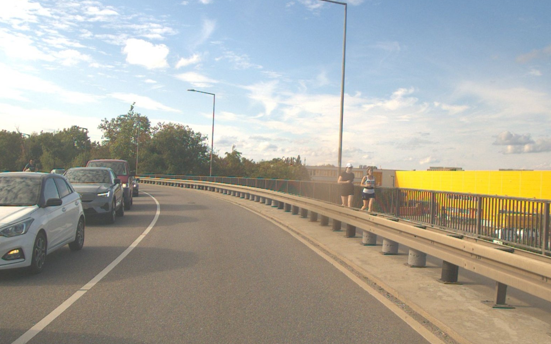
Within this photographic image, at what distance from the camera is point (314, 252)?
10918mm

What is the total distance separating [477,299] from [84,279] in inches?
206

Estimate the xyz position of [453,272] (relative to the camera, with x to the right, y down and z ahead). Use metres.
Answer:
(2.34, 1.27, 7.54)

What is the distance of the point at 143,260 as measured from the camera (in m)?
9.91

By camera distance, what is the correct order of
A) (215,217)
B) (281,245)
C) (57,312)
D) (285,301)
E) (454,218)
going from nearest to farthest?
(57,312) < (285,301) < (281,245) < (454,218) < (215,217)

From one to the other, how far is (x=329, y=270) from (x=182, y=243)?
170 inches

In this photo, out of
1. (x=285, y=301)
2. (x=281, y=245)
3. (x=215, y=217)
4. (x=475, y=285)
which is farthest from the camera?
(x=215, y=217)

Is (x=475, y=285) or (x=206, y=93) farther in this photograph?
(x=206, y=93)

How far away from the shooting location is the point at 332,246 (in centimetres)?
1141

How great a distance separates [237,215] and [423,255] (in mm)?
11788

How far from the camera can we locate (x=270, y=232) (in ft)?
47.7

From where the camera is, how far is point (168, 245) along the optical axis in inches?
468

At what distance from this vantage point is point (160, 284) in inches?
307

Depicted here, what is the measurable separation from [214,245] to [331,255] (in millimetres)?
2675

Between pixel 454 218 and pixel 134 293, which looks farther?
pixel 454 218

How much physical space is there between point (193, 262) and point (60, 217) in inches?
92.6

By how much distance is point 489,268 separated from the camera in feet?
19.6

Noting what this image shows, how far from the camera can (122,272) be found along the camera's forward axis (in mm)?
8678

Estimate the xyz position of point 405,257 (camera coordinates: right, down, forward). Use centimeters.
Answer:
(221, 139, 978)

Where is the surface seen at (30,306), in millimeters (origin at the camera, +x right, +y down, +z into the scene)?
(-2797, 1464, 6457)

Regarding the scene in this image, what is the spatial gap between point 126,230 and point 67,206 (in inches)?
188

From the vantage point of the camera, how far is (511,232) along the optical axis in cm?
1139

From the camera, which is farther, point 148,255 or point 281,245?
point 281,245
